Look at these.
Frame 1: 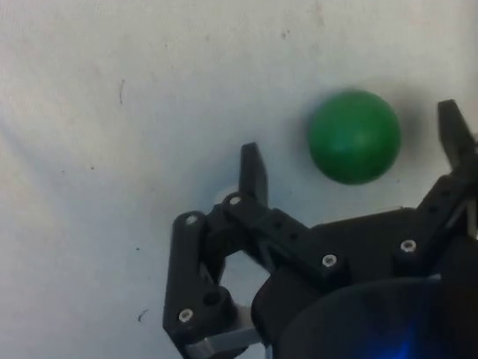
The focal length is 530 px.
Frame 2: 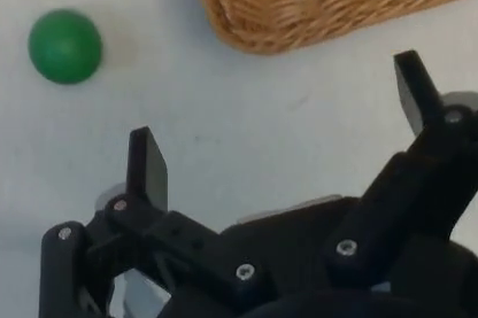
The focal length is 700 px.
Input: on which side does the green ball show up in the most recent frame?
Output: left
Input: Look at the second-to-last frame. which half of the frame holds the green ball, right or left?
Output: right
